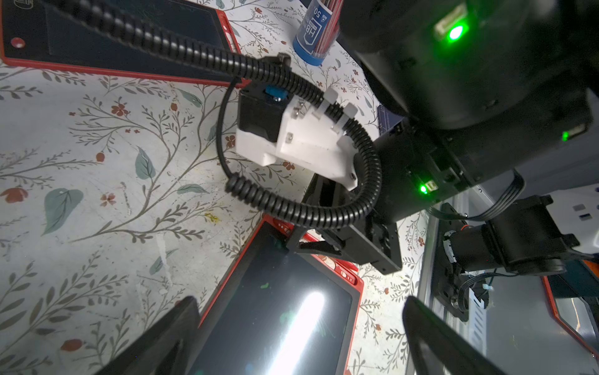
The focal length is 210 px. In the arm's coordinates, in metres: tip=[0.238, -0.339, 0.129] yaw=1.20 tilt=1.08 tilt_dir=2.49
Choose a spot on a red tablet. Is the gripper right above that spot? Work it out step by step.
Red tablet: pixel (277, 324)
Going straight down, the gripper lands at: (240, 314)
Gap right in the image ≈ 0.035 m
Gap up in the image ≈ -0.008 m
Image right, in the arm's axes = (cos(yaw), sin(yaw)) = (cos(1.20), sin(1.20)) = (0.362, 0.932)
Image up, in the arm's axes = (-sin(yaw), cos(yaw)) = (-0.932, 0.362)
Move = gap right * image right + gap up * image up = 0.035 * (0.362, 0.932) + (-0.008) * (-0.932, 0.362) = (0.020, 0.030) m
New position = tip + move = (0.238, -0.339) + (0.020, 0.030) = (0.258, -0.309) m
Distance to move = sqrt(0.020^2 + 0.030^2) = 0.036 m
Lined up (within 0.02 m)? 0.036 >= 0.02, so no
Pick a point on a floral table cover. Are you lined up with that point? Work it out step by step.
Floral table cover: pixel (125, 231)
Going straight down, the gripper lands at: (240, 314)
Gap right in the image ≈ -0.099 m
Gap up in the image ≈ 0.053 m
Image right, in the arm's axes = (cos(yaw), sin(yaw)) = (cos(1.20), sin(1.20)) = (0.362, 0.932)
Image up, in the arm's axes = (-sin(yaw), cos(yaw)) = (-0.932, 0.362)
Move = gap right * image right + gap up * image up = -0.099 * (0.362, 0.932) + 0.053 * (-0.932, 0.362) = (-0.085, -0.073) m
New position = tip + move = (0.238, -0.339) + (-0.085, -0.073) = (0.153, -0.412) m
Distance to move = sqrt((-0.085)^2 + (-0.073)^2) = 0.112 m
Lined up (within 0.02 m)? 0.112 >= 0.02, so no
